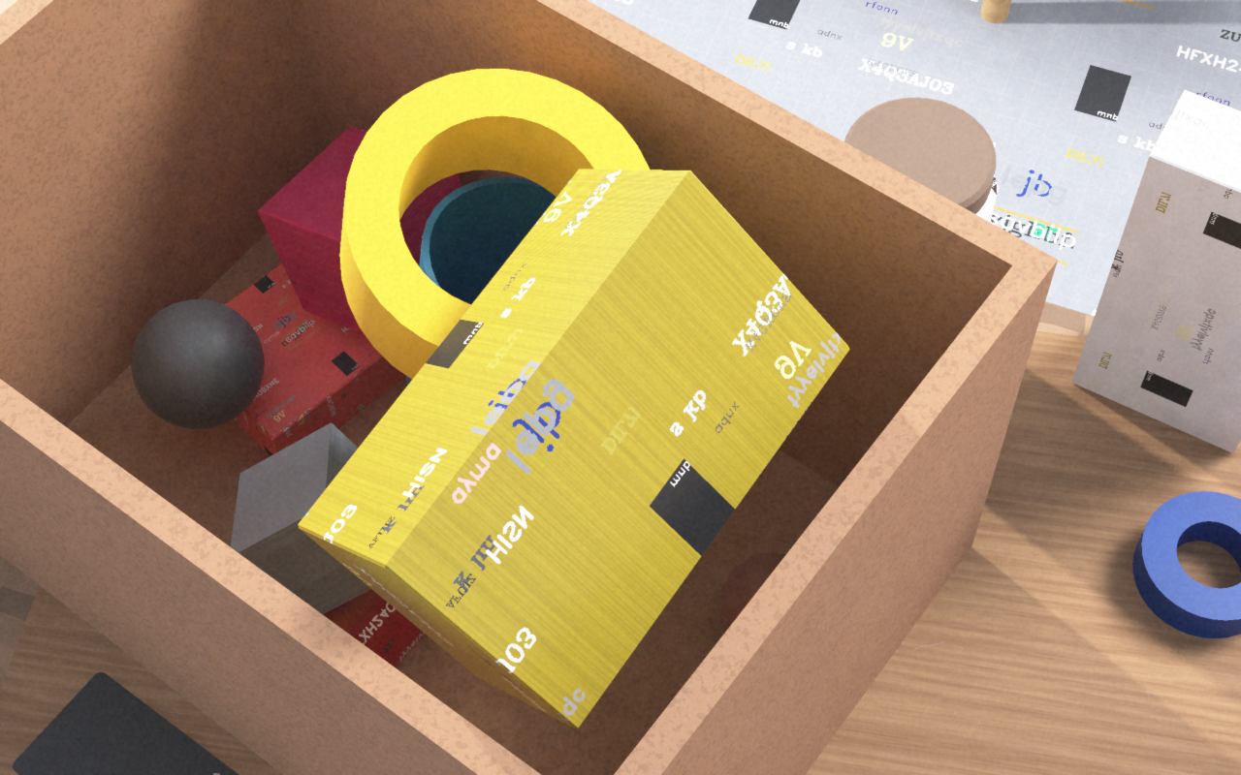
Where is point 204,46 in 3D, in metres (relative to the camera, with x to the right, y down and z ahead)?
(-0.179, -0.147, 0.805)

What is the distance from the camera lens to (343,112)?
88.5 cm

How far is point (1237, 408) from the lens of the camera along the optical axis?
820 mm

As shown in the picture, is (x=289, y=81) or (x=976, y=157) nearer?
(x=976, y=157)

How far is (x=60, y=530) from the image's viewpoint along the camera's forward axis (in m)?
0.69

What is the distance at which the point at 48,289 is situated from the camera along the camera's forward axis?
80.4cm

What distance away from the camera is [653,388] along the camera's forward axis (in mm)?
595

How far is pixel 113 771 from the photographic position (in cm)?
78.3

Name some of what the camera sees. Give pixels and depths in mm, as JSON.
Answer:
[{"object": "ball", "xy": [198, 364], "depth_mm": 789}, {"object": "box", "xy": [580, 436], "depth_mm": 583}]

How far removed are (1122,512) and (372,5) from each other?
15.60 inches

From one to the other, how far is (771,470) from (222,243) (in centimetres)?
28.4

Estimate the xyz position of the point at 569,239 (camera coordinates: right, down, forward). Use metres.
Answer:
(-0.017, -0.049, 0.619)

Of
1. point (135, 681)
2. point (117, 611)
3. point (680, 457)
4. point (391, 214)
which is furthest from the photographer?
point (135, 681)

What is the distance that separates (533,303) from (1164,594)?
339mm

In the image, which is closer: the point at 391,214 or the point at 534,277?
the point at 534,277

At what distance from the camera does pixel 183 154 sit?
32.81 inches

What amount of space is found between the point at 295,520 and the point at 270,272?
20.5 centimetres

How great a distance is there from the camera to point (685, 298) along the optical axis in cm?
59.8
